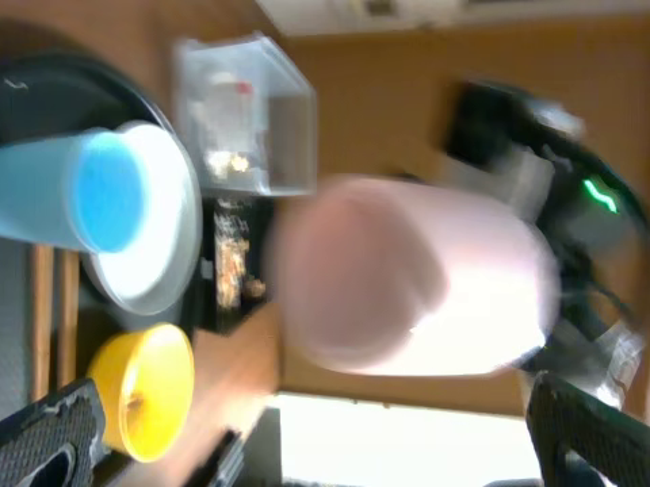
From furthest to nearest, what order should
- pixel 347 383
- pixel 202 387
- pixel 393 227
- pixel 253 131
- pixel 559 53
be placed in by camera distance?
pixel 347 383 → pixel 559 53 → pixel 202 387 → pixel 253 131 → pixel 393 227

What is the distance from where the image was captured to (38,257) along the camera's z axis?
316mm

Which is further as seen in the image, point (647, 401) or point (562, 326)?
point (647, 401)

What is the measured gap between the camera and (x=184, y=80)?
52.7cm

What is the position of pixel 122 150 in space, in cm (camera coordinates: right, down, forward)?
(-13.4, -6.1, 28.7)

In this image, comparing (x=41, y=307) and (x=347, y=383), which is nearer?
(x=41, y=307)

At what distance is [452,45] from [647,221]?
2.257 feet

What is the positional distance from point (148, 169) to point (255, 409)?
55.6 cm

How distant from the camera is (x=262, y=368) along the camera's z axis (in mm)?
866

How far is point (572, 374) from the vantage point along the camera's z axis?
0.313 m

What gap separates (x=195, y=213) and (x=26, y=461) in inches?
18.91

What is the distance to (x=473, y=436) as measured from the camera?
0.987 m

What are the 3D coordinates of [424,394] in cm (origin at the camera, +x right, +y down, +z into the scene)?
(21.8, 33.2, 96.6)

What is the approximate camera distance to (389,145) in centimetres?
89.8

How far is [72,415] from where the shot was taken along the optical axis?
0.083 metres

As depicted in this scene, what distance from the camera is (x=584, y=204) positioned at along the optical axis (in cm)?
28.4

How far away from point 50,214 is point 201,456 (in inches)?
18.84
